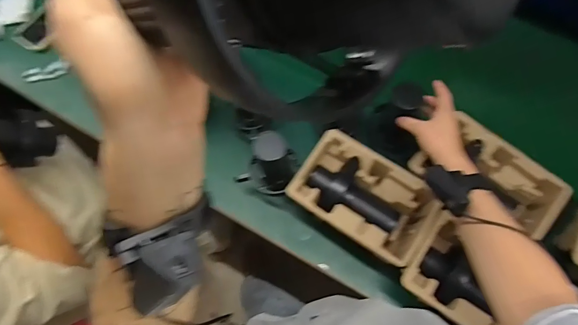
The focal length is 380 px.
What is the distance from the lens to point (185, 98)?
20.6 centimetres

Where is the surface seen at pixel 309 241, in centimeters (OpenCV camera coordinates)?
(3.9, 15.0, 72.1)

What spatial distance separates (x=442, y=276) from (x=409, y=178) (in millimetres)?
162

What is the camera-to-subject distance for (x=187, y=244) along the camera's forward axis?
0.216m

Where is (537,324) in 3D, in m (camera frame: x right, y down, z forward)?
(0.232, 0.151, 0.352)

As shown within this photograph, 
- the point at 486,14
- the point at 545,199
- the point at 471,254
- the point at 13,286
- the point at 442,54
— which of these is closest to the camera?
the point at 471,254

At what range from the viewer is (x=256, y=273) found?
4.331 ft

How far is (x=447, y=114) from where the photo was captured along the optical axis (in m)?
0.573

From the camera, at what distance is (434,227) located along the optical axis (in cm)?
60.9

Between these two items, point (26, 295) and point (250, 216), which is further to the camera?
point (250, 216)

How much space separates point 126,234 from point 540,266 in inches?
16.21

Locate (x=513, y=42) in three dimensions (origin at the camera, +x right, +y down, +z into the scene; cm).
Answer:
(55.2, -29.4, 92.5)

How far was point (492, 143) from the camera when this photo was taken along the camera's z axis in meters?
0.650

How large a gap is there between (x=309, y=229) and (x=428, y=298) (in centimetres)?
24.5

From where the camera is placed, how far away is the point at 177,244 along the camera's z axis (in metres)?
0.214

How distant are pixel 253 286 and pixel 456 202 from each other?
93.6 centimetres

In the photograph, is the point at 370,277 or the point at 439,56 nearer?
the point at 370,277

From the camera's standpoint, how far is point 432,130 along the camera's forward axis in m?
0.560

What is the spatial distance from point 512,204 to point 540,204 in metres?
0.039

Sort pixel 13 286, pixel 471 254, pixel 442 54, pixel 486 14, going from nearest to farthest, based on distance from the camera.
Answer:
pixel 471 254, pixel 13 286, pixel 486 14, pixel 442 54

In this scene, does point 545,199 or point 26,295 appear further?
point 545,199

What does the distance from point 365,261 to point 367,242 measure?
12.3 centimetres

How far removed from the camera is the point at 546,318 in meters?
0.351
